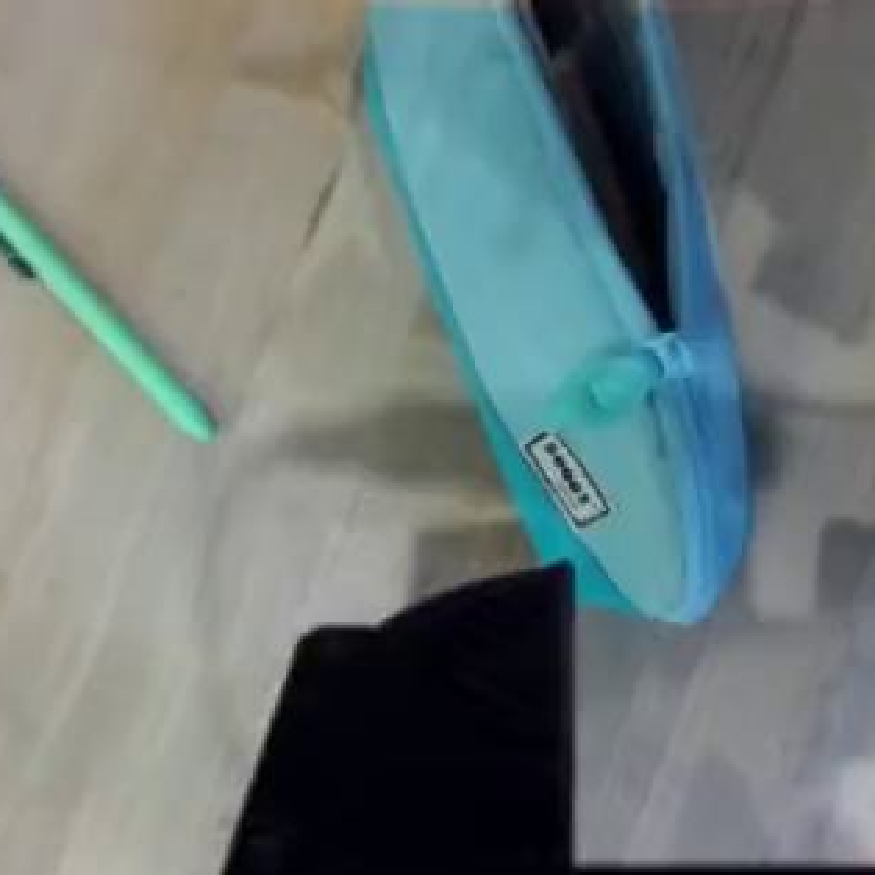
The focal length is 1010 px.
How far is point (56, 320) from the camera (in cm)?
35.3
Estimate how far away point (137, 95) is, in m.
0.35
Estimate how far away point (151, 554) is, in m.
0.35
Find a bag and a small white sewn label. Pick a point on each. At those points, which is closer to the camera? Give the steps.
Bag: at (520, 87), depth ≈ 27.1 cm
Small white sewn label: at (559, 468), depth ≈ 31.1 cm
Comparison: 27.1 < 31.1
Closer: bag
